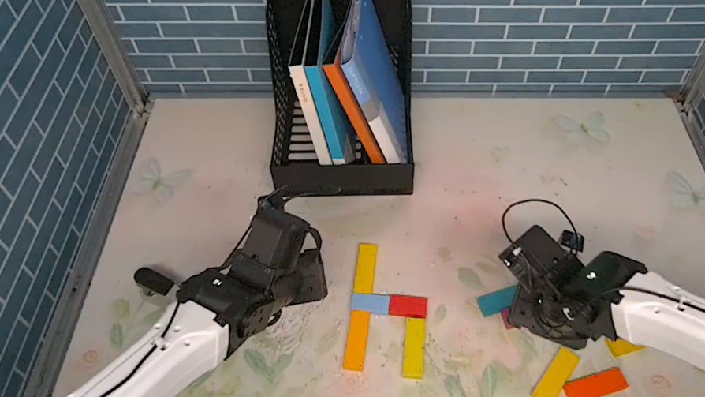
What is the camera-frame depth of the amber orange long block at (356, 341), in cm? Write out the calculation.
Physical size ≈ 8.6 cm
Edge pixels: (356, 312), (356, 370)
Size in the image = 370 − 312 = 58 px
Focal length ≈ 580 px
Depth = focal length × physical size / size in the image = 580 × 8.6 / 58 = 86.0 cm
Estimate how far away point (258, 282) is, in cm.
63.8
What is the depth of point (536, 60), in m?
1.203
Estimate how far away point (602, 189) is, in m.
1.110
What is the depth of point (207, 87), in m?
1.267
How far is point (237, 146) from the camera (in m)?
1.166
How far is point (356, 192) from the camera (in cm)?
107.6
